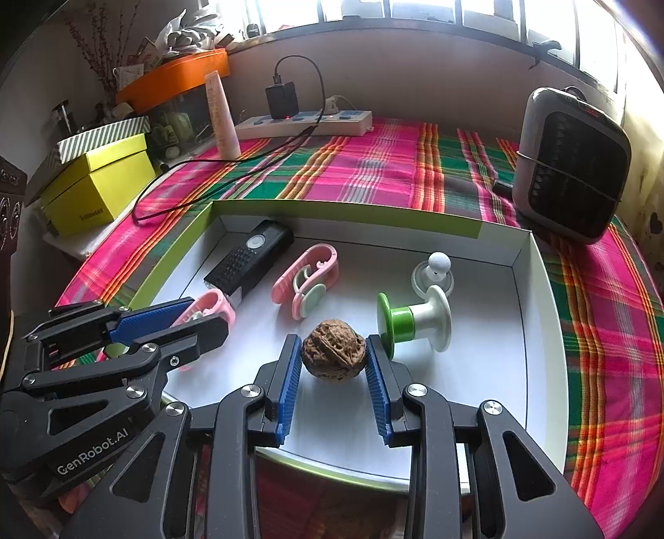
Input: What's the spatial distance between the point at (262, 343) and the point at (435, 384)? Report lengths in mm. Return JSON.
Output: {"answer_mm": 96}
Input: Which is farther out, the point at (219, 409) or the point at (262, 343)? Return JSON.
Output: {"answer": "point at (262, 343)"}
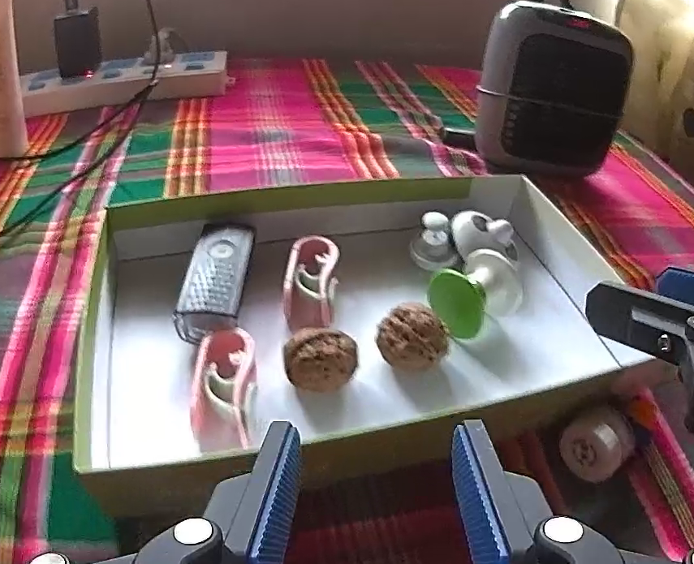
Input: What's the spatial distance between the point at (381, 387) and the point at (307, 303)? Report lengths in mm. Return JSON.
Output: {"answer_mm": 51}
Input: Which is farther out, the point at (312, 176) or the point at (307, 303)? Return JSON.
Output: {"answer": "point at (312, 176)"}
